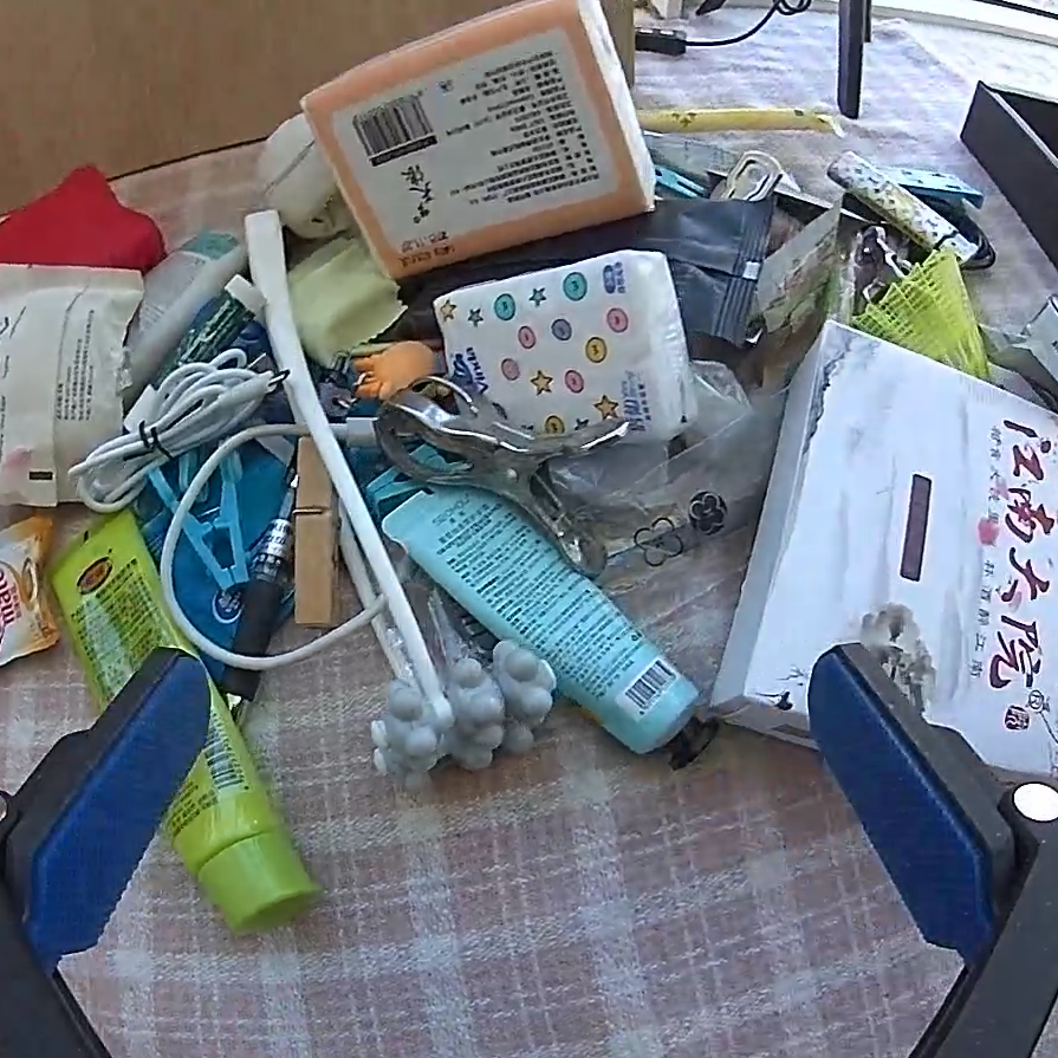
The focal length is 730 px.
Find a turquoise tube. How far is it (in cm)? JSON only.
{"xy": [546, 596], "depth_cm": 20.1}
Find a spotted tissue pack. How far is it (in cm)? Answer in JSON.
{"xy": [570, 346], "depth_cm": 20.5}
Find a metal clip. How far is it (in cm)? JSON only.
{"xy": [487, 453], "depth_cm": 20.8}
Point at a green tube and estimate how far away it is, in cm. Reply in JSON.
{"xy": [234, 824], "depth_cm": 16.0}
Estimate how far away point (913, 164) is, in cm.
36.1
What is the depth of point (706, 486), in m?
0.226
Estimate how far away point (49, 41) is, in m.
0.304
